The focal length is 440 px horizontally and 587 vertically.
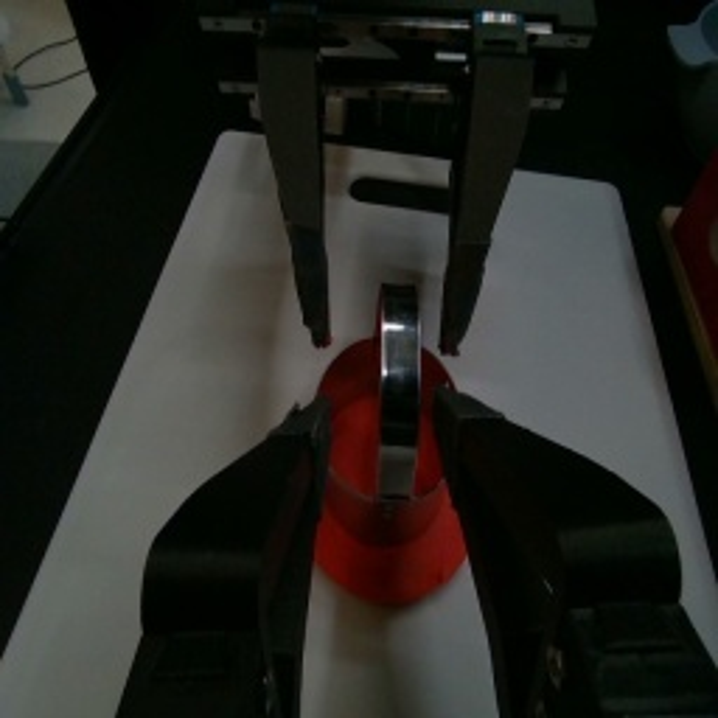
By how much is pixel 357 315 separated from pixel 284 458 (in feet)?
0.56

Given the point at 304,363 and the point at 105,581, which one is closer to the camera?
the point at 105,581

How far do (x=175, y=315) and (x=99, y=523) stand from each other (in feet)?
0.33

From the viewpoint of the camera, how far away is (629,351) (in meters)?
0.26

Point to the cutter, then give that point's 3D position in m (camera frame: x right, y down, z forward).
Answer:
(402,394), at (0.015, 0.008, 0.144)

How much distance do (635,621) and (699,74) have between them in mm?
357

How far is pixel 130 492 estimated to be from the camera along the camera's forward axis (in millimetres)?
212

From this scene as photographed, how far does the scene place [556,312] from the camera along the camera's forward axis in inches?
10.74

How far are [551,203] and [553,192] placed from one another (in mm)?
12

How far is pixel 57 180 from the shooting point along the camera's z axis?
32.4cm

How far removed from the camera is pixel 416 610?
0.615ft

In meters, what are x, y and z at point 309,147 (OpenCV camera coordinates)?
(-0.017, -0.057, 0.157)

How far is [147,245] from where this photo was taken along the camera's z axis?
293mm

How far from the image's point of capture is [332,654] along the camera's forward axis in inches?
7.05

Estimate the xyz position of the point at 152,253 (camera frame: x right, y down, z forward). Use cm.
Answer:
(-13.5, -5.3, 28.9)

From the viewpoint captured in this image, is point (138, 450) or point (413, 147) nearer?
point (138, 450)

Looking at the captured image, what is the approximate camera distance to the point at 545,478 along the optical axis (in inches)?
3.36

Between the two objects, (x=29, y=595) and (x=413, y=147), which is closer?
(x=29, y=595)
